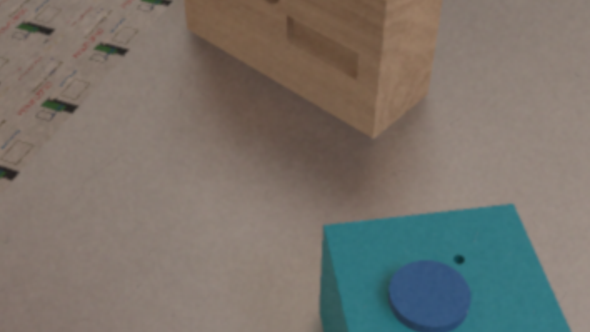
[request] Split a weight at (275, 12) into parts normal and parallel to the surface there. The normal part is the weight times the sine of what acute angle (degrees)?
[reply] 1°
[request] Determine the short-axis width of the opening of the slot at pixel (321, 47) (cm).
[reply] 2.2 centimetres
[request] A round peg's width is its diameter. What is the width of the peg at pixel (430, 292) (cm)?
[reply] 3.8 centimetres
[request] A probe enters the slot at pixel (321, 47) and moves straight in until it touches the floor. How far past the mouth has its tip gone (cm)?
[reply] 0.7 centimetres
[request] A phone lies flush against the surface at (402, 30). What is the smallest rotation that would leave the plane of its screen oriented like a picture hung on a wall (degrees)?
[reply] 0°
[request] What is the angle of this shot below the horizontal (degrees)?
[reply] 45°
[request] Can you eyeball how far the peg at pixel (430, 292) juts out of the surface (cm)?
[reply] 0.6 centimetres
